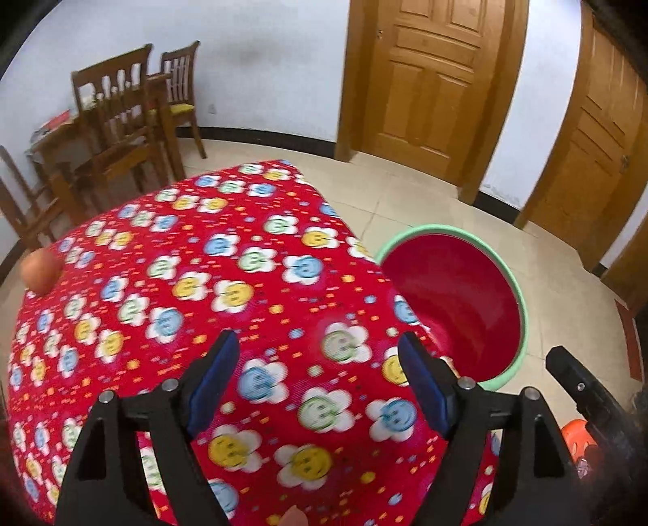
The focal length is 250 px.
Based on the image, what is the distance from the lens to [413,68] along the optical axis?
1.104 metres

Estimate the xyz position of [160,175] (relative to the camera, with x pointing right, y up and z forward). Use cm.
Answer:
(-88.1, 50.9, 109.7)

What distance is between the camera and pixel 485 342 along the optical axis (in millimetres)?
332

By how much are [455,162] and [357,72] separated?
89.0 centimetres

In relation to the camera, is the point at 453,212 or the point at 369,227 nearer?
the point at 369,227

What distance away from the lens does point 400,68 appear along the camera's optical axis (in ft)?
3.760

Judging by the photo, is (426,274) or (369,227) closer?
(426,274)

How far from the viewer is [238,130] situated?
169.9 cm

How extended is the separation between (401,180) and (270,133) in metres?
1.008

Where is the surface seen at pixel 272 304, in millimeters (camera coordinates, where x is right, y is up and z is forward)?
(-43, -33, 218)

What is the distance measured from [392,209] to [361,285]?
1146mm

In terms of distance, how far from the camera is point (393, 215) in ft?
4.076

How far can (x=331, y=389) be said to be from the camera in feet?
0.564

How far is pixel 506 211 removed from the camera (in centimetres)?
127.9

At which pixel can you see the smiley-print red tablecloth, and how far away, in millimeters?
(194, 283), 225 millimeters

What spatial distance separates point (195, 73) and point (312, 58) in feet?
3.500

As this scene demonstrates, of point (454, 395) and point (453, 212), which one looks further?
point (453, 212)

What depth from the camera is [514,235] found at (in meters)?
1.242
